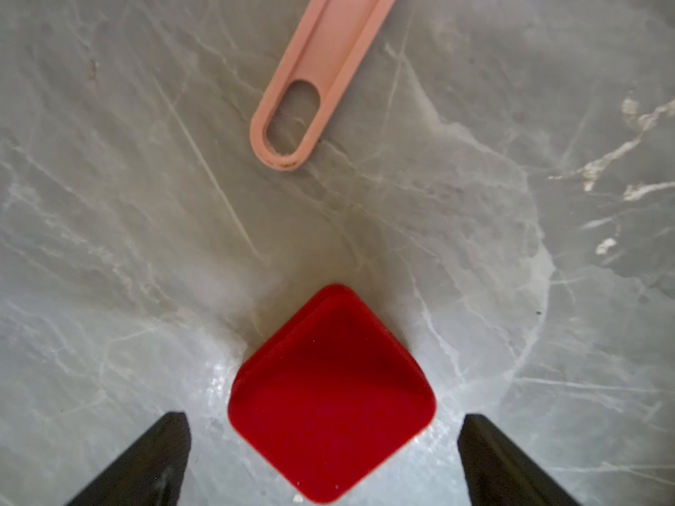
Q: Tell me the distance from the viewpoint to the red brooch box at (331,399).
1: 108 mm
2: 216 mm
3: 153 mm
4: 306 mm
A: 1
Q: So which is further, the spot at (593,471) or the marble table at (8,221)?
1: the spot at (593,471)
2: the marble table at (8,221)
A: 1
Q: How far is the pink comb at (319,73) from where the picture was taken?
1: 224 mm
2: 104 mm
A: 2
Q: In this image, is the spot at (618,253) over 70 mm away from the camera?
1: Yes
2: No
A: 1
